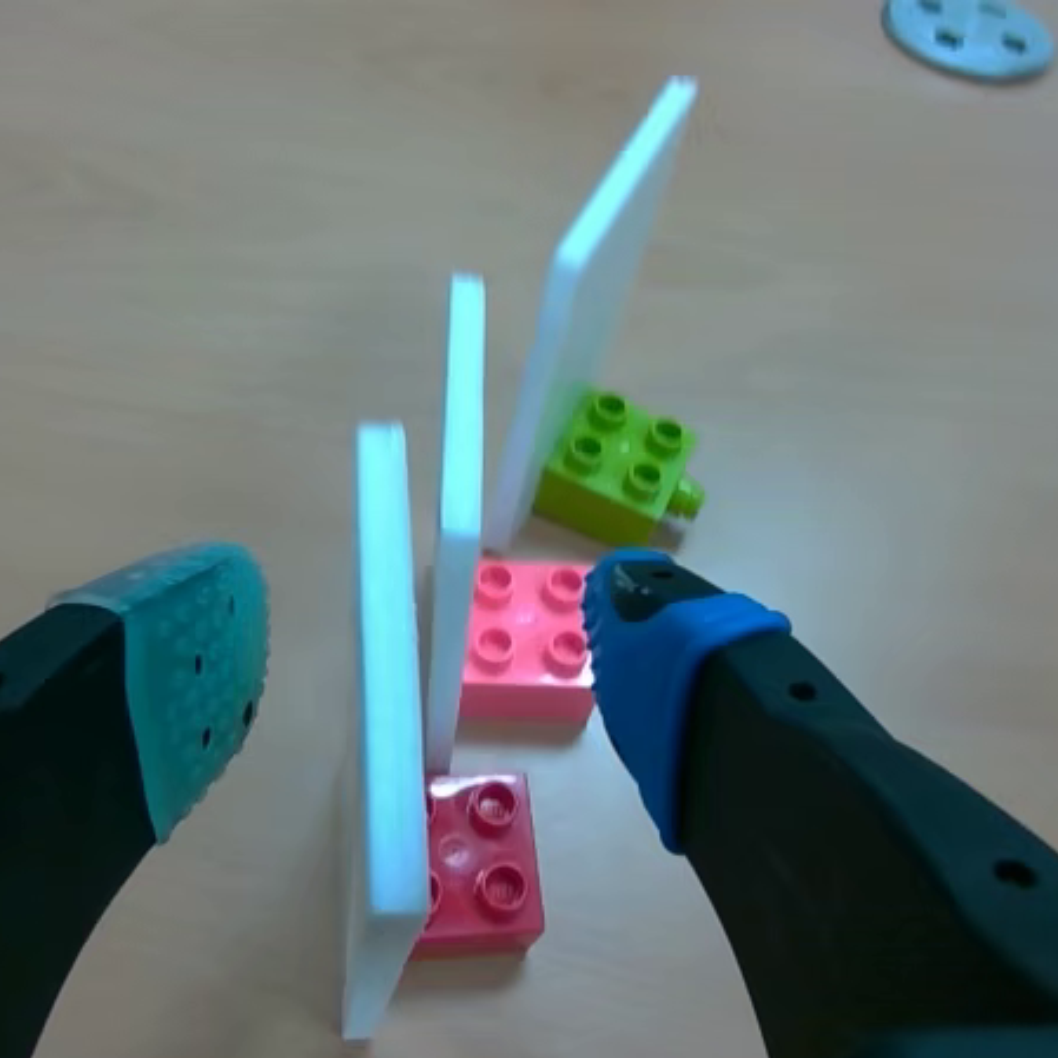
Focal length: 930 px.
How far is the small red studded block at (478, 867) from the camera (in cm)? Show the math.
True size: about 3.5 cm
Edge pixels: (478, 776), (478, 953)
Size in pixels = 953 - 776 = 177 px
Depth = focal length * true size / size in pixels = 930 * 3.5 / 177 = 18.4 cm
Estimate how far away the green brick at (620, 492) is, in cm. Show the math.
True size: about 3.6 cm
Edge pixels: (600, 538), (654, 415)
Size in pixels = sqrt((654 - 600)^2 + (538 - 415)^2) = 134 px
Depth = focal length * true size / size in pixels = 930 * 3.6 / 134 = 25.0 cm
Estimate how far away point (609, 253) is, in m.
0.20
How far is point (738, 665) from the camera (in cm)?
7.6
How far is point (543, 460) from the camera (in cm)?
23.0
